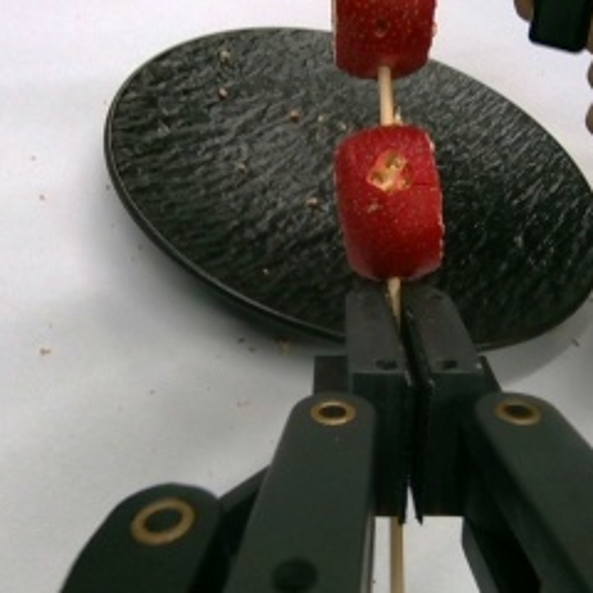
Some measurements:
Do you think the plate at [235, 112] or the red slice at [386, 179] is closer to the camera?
the red slice
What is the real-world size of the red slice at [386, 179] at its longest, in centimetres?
2.7 centimetres
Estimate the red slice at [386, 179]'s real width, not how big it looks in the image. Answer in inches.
0.7 inches
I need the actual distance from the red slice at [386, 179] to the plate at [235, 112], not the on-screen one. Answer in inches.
6.7 inches
